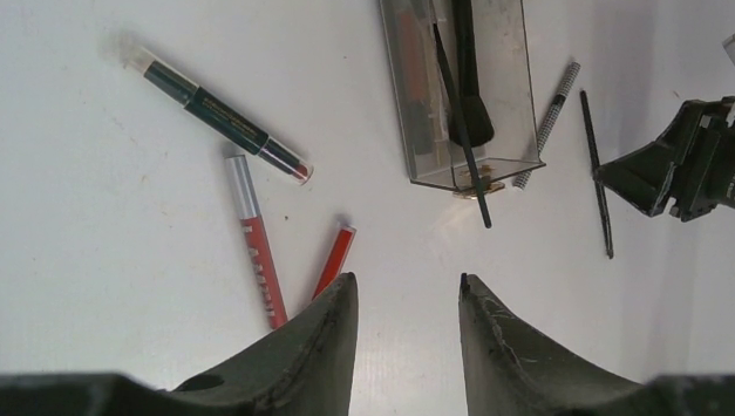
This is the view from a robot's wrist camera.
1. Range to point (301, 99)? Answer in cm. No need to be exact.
34 cm.
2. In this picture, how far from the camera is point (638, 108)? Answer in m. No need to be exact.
0.50 m.
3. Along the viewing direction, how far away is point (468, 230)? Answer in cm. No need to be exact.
42 cm.
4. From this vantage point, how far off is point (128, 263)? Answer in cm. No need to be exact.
31 cm.
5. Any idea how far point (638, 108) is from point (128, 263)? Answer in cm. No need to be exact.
48 cm.
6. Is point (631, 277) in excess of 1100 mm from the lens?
No.
